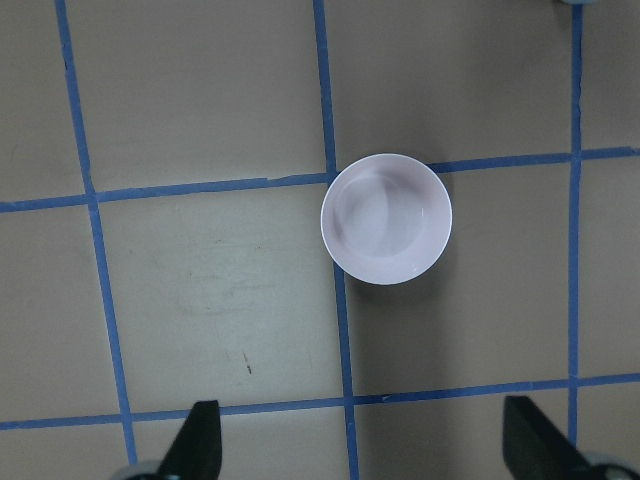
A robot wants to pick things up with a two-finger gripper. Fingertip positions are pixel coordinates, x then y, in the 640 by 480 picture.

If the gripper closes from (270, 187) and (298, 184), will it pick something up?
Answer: No

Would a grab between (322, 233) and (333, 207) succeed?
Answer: No

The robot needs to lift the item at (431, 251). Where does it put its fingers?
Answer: [[406, 229], [461, 225]]

